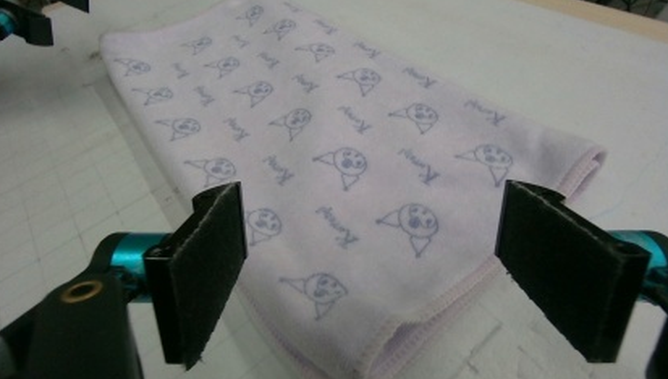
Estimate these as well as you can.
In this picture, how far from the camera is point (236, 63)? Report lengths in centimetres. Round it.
about 29 cm
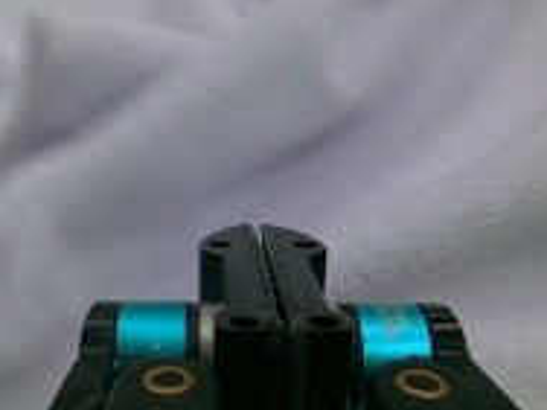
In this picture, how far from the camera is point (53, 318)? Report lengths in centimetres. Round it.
about 15 cm
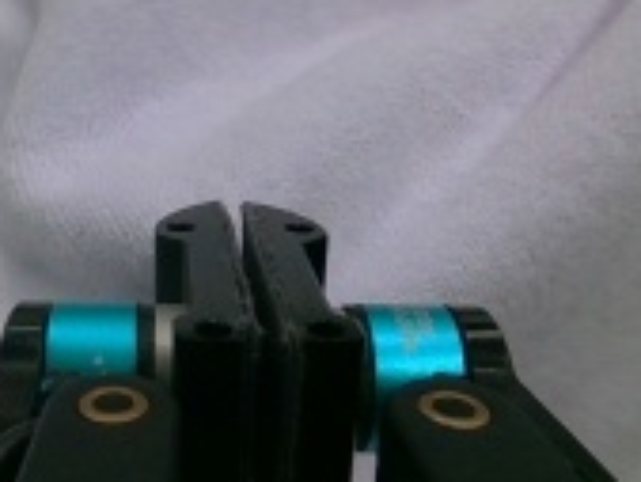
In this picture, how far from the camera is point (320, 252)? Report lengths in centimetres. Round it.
about 10 cm
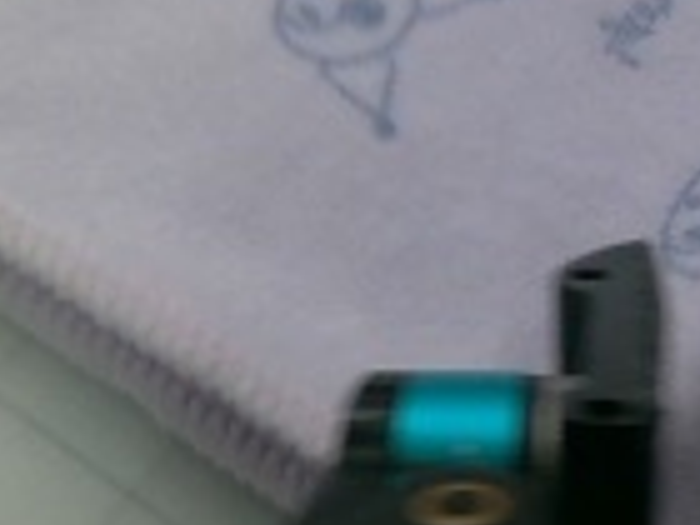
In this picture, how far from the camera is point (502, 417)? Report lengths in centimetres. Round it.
about 8 cm
